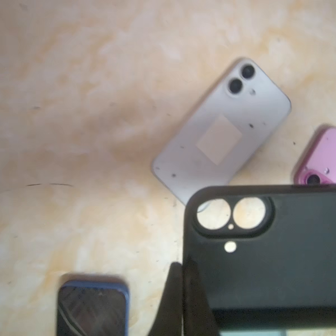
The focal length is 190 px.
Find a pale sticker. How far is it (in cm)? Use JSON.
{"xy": [219, 138], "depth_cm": 19.2}
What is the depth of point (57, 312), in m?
0.188
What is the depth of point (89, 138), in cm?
19.4
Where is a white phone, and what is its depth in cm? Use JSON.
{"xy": [253, 116], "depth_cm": 19.1}
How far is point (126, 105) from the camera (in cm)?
19.4
